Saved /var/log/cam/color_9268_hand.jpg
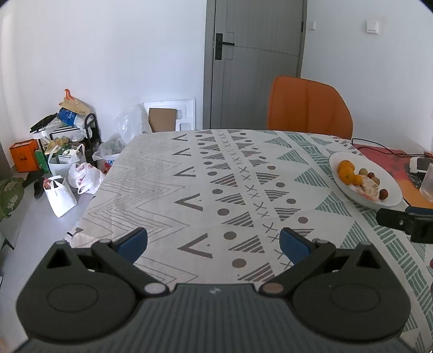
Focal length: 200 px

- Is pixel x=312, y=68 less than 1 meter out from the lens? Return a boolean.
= False
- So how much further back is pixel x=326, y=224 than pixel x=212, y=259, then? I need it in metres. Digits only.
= 0.050
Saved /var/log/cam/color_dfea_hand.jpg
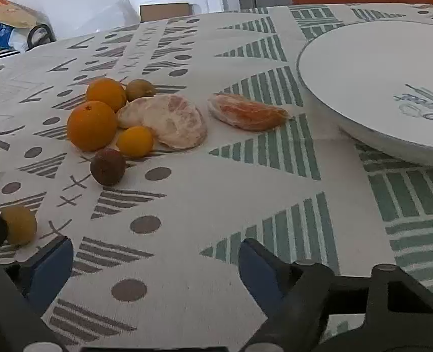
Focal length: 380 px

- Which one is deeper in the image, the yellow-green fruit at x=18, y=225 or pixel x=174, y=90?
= pixel x=174, y=90
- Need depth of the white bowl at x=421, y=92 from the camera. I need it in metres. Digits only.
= 0.282
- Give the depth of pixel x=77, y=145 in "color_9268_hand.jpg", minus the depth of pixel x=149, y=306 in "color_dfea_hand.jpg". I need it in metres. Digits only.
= 1.216
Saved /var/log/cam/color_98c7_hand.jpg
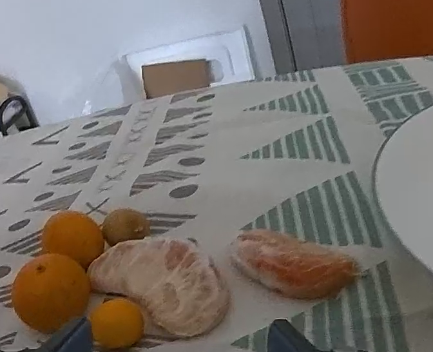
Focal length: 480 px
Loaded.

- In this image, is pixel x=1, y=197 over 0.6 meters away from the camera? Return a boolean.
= False
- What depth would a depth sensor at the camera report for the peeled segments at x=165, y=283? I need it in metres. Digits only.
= 0.227
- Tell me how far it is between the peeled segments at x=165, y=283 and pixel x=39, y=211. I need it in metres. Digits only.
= 0.161
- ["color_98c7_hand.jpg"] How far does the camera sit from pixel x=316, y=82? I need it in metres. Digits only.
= 0.443
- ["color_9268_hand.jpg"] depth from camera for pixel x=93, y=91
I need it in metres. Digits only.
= 1.426
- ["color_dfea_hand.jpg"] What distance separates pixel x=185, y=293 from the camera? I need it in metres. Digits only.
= 0.183
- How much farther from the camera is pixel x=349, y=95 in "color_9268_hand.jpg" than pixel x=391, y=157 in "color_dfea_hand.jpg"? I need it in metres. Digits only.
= 0.786
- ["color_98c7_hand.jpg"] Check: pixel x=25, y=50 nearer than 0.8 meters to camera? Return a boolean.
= False
